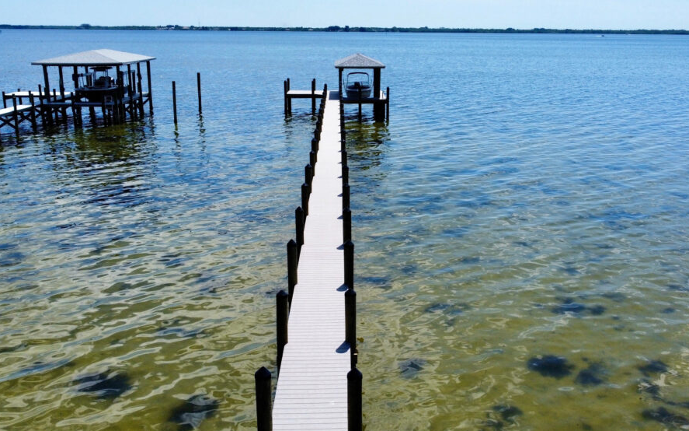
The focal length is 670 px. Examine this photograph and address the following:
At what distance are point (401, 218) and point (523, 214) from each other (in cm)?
349

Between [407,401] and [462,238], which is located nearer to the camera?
[407,401]

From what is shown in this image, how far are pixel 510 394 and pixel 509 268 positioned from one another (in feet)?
16.9

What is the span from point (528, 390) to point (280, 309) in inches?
158

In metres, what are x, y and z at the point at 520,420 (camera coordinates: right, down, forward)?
(2.45, 2.86, 9.48)

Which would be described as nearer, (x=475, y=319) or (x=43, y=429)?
(x=43, y=429)

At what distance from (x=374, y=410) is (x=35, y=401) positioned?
495 cm

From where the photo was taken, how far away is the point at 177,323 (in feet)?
40.3

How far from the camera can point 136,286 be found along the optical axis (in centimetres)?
1376

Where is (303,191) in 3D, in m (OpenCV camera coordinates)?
(-0.93, -0.54, 15.22)

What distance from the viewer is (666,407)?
977 centimetres

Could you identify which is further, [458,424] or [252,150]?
[252,150]

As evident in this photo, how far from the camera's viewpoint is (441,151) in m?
28.5

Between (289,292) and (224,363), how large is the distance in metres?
1.55

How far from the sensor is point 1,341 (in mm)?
11631

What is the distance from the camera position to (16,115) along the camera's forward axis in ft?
102

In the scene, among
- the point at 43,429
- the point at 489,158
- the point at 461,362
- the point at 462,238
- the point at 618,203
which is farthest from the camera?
the point at 489,158

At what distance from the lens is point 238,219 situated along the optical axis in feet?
60.4

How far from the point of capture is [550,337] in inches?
468

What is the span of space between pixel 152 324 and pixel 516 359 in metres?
6.42

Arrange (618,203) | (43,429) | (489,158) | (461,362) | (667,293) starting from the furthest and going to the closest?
(489,158) > (618,203) > (667,293) > (461,362) > (43,429)

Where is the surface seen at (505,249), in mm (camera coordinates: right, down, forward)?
(3837, 804, 16089)

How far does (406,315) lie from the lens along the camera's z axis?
12.7m
